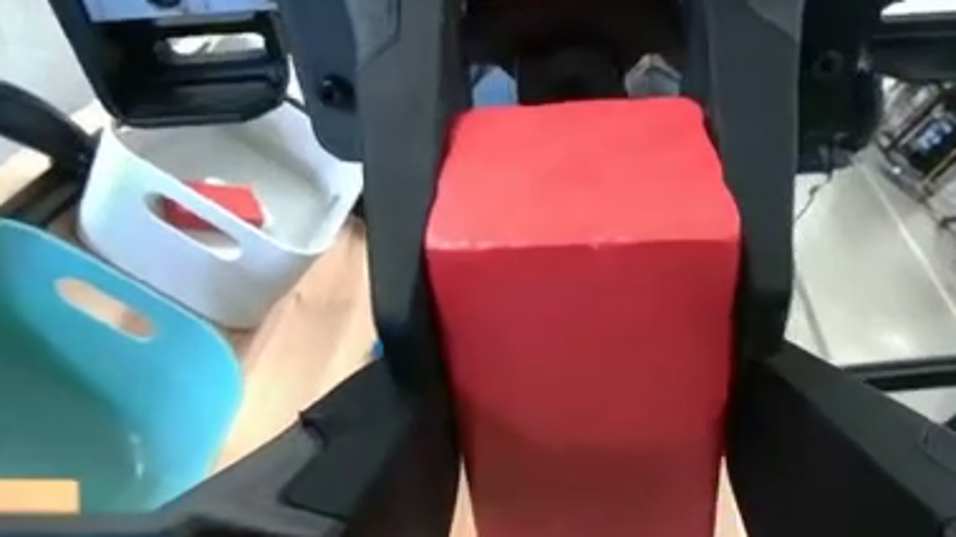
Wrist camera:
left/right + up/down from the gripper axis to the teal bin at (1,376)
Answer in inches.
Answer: left: 10.2, down: 5.7
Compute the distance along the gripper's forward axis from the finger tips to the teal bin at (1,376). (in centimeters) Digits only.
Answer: 23.5
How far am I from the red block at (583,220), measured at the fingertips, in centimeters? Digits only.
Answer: 3.0
